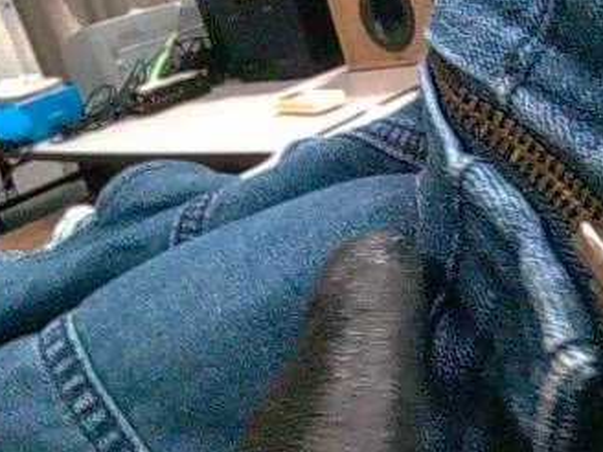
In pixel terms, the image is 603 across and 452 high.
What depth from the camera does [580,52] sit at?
0.079m

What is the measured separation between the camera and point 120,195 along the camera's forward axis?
0.289 metres

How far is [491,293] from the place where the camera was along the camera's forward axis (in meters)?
0.088

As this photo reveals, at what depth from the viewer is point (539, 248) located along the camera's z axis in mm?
79

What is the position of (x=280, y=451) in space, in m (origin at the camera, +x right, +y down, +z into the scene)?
(-0.002, 0.018, 0.062)

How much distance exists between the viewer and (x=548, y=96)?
0.082 meters

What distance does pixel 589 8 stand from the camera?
7.7cm

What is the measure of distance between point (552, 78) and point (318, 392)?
0.146ft

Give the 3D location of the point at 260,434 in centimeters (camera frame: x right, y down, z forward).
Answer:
(-0.3, 1.8, 6.5)

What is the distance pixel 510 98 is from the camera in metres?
0.087

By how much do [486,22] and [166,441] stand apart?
0.386 feet

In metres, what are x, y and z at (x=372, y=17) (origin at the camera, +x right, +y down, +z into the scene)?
(0.093, -0.274, 0.979)

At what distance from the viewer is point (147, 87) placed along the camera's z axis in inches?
46.32

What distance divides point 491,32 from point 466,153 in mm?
15

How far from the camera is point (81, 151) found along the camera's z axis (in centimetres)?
105.2

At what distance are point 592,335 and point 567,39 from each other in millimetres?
34
